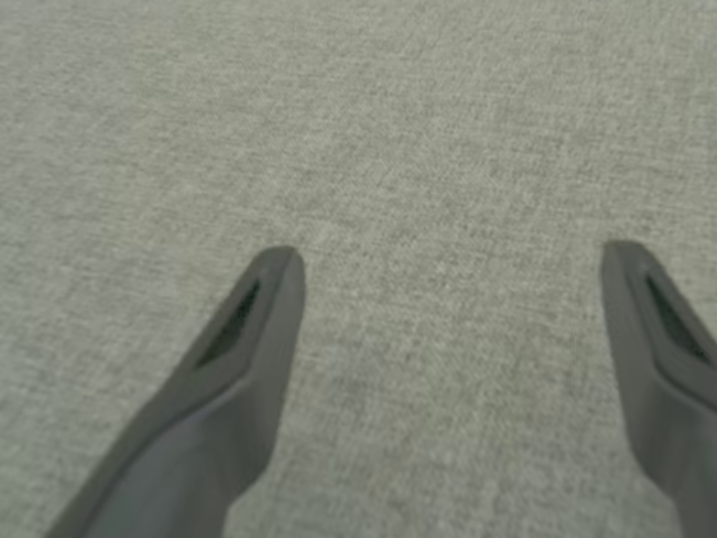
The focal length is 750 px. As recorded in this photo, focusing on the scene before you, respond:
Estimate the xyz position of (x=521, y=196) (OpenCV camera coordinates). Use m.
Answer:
(0.031, -0.014, 0.140)

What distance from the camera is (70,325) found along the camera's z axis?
0.14 meters

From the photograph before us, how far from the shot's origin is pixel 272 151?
0.16 m

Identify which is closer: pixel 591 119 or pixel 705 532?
pixel 705 532

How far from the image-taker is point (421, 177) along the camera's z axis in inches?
5.84

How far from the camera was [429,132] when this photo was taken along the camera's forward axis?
15.8 centimetres

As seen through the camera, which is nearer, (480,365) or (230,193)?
(480,365)

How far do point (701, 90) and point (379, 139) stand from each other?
0.234ft

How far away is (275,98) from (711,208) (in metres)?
0.10

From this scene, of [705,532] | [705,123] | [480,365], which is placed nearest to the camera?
[705,532]

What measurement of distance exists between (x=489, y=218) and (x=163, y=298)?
0.06m

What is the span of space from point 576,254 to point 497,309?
18mm

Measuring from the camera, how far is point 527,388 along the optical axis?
11.1 cm

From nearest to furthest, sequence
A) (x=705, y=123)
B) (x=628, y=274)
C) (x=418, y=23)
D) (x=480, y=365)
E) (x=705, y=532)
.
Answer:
1. (x=705, y=532)
2. (x=628, y=274)
3. (x=480, y=365)
4. (x=705, y=123)
5. (x=418, y=23)

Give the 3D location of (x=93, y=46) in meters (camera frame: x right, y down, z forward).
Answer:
(-0.073, -0.062, 0.210)

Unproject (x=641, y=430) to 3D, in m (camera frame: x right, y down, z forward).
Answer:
(0.032, 0.019, 0.085)

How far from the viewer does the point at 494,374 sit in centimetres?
11.4

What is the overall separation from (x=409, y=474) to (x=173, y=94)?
0.387 feet

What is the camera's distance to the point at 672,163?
140mm

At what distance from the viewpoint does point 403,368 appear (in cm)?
11.8

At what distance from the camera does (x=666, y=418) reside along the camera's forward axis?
3.17 inches

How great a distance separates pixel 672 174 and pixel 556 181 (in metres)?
0.02

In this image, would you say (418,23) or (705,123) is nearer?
(705,123)
